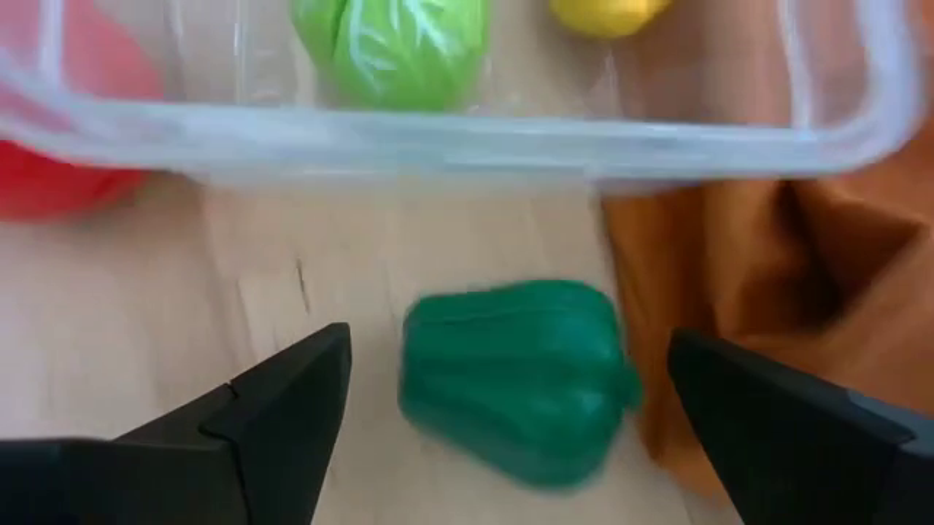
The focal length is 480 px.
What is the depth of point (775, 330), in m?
0.124
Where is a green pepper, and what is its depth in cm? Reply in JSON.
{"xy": [520, 381], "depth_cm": 10.0}
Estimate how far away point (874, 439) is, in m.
0.063
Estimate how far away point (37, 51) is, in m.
0.070
